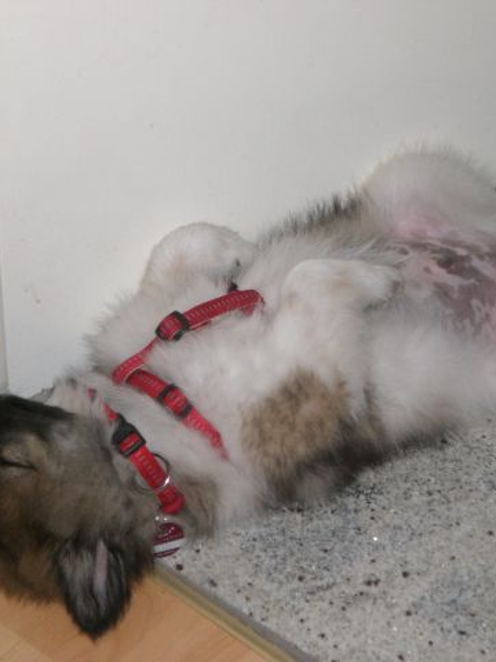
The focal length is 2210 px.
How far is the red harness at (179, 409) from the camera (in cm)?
166.2
